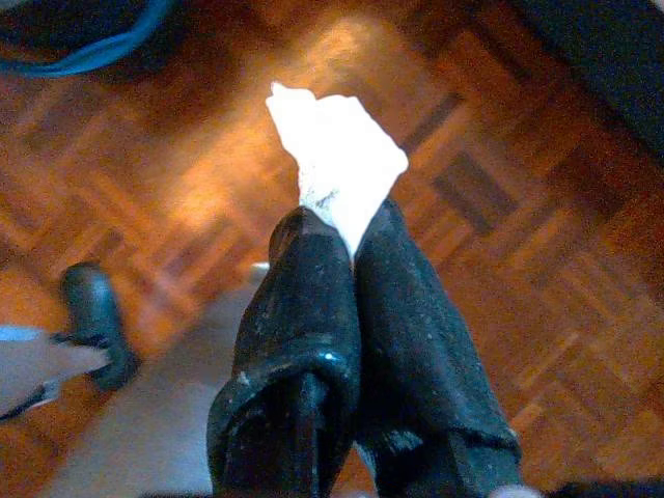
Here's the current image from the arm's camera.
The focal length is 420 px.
Which has more distance from the camera: the white crumpled tissue seen at (338, 156) or the spot at (558, 239)?
A: the spot at (558, 239)
B: the white crumpled tissue seen at (338, 156)
A: the spot at (558, 239)

Let me know the depth of the spot at (105, 256).
A: 34 centimeters
B: 18 centimeters
C: 64 centimeters
D: 120 centimeters
C: 64 centimeters

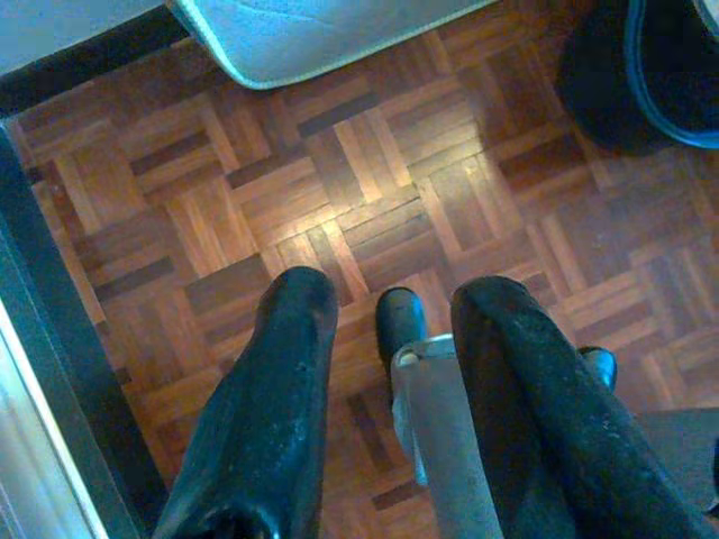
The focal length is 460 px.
Which has more distance from the camera: the spot at (205, 30) or the floor seen at (371, 191)?
A: the spot at (205, 30)
B: the floor seen at (371, 191)
B: the floor seen at (371, 191)

Let me know the depth of the spot at (524, 145).
A: 283 centimeters
B: 174 centimeters
C: 107 centimeters
D: 66 centimeters
D: 66 centimeters

